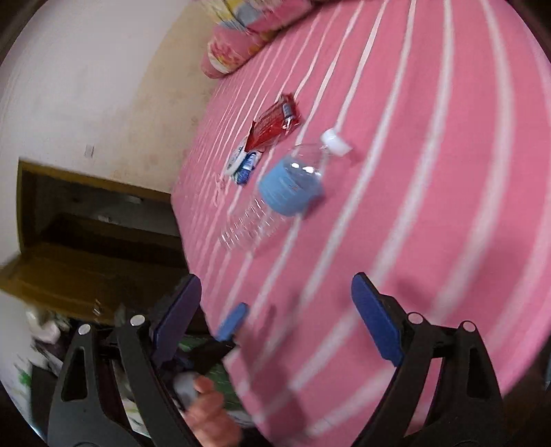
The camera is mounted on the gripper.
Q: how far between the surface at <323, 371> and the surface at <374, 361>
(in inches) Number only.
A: 2.5
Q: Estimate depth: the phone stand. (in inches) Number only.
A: No phone stand in view.
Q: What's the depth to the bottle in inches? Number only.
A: 8.7
